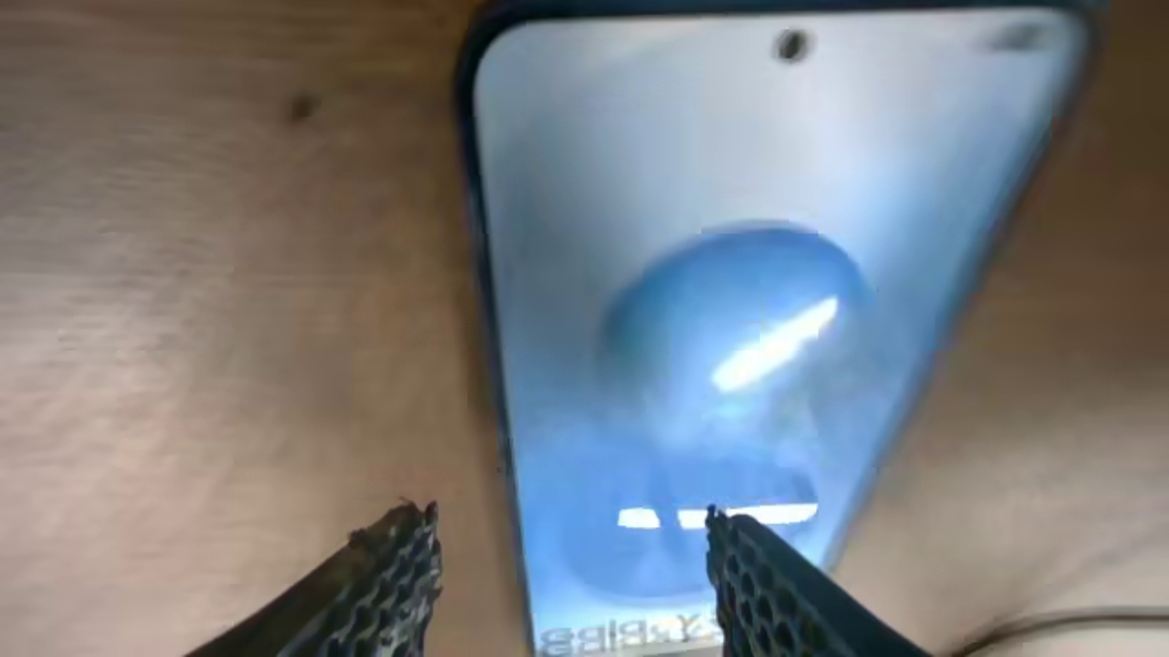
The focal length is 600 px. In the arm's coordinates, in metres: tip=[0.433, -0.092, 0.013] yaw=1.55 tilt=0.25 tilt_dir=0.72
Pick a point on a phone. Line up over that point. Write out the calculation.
Phone: pixel (753, 161)
Where the gripper would land: (563, 449)
Error right in the picture ~ 0.026 m
Error up in the picture ~ 0.056 m
Picture right, in the arm's axes = (cos(yaw), sin(yaw)) = (cos(1.55), sin(1.55)) = (0.021, 1.000)
Picture up, in the arm's axes = (-sin(yaw), cos(yaw)) = (-1.000, 0.021)
Move = error right * picture right + error up * picture up = 0.026 * (0.021, 1.000) + 0.056 * (-1.000, 0.021) = (-0.055, 0.027) m
Target = tip + move = (0.433, -0.092) + (-0.055, 0.027) = (0.378, -0.065) m
Length of the move = sqrt((-0.055)**2 + 0.027**2) = 0.061 m
Lined up before moving (within 0.02 m)? 0.061 >= 0.02, so no
